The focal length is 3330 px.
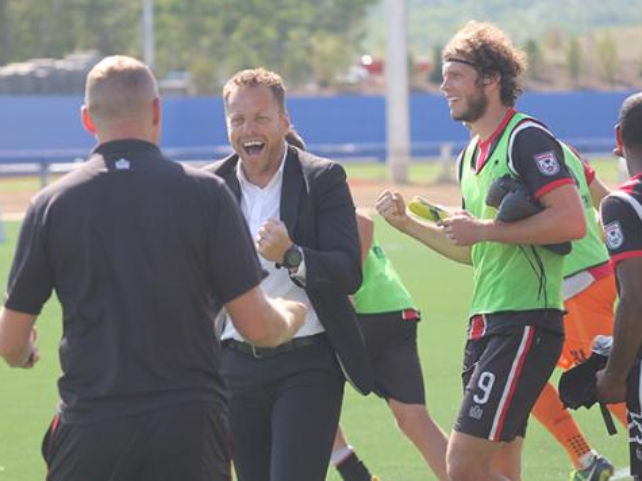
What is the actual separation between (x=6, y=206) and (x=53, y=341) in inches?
1610

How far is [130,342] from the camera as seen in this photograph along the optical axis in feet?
33.6

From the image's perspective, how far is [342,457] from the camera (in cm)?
1772

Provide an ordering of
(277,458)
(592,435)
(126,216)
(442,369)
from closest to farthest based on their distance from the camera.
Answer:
1. (126,216)
2. (277,458)
3. (592,435)
4. (442,369)

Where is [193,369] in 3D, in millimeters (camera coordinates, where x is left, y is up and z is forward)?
(397, -403, 10416)

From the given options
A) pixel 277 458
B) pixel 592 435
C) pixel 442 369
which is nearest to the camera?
pixel 277 458

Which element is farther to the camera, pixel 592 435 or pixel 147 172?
pixel 592 435

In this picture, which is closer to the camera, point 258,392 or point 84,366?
point 84,366

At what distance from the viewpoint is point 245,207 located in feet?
46.6

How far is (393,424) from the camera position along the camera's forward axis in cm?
2265

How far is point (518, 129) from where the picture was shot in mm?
14098

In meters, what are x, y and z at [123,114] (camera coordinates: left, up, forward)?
(0.61, 0.39, 10.35)

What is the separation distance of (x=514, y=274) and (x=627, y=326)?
120 centimetres

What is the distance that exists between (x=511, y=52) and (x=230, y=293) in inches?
181

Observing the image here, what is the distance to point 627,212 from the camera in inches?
520

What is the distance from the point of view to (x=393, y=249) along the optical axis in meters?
51.4

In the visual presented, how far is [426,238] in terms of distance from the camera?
15.6 metres

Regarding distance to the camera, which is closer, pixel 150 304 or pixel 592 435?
pixel 150 304

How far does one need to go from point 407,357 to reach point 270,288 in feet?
9.64

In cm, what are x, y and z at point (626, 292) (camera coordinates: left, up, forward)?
(-119, -20, 1303)

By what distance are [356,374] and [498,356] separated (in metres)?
0.85

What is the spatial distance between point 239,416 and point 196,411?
3.38 m

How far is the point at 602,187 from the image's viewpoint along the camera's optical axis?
58.7 ft
